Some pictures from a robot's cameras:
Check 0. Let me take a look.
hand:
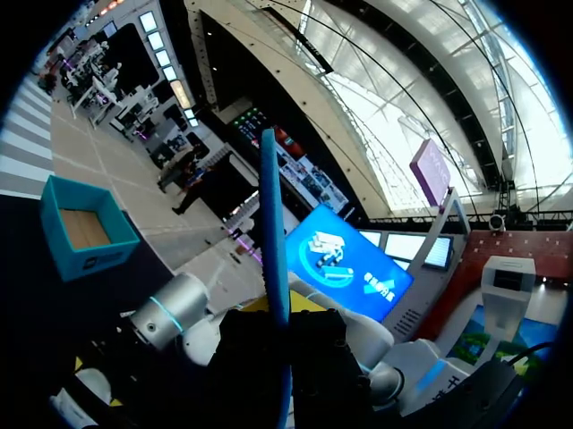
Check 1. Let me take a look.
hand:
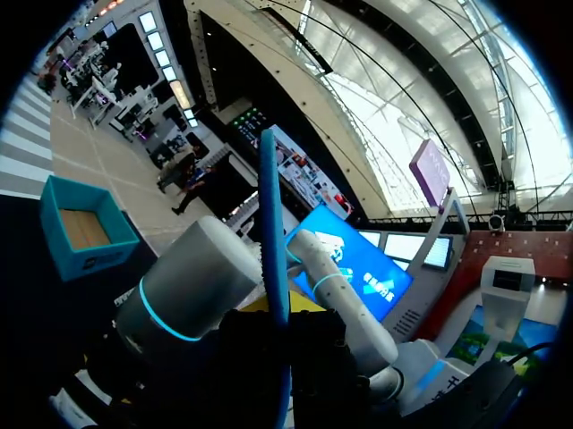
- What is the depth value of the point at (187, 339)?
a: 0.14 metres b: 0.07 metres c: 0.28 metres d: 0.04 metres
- a
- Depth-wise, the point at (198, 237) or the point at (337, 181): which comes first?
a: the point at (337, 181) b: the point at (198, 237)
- b
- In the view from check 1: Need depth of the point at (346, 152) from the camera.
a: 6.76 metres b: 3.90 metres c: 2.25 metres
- a
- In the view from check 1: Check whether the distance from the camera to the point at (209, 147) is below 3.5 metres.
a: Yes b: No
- b
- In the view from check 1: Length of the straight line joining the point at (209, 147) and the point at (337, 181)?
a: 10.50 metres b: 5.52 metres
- b
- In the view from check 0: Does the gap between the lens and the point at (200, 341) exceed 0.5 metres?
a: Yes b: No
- b
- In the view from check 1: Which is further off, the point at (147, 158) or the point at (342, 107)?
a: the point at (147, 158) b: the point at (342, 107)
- b
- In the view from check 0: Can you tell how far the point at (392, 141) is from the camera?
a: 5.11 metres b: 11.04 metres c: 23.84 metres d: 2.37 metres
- a
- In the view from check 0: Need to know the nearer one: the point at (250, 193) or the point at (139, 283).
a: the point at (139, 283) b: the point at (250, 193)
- a
